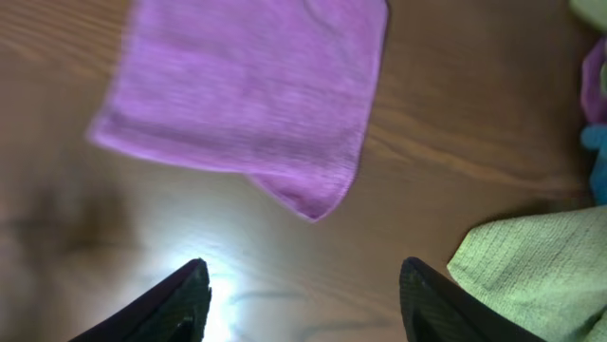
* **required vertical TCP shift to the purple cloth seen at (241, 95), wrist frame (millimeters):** up 1
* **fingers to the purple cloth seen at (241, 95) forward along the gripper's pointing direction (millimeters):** 290
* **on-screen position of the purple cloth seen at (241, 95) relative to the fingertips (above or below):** above
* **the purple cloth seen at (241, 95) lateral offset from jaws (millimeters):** left 71
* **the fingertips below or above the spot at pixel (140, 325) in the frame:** above
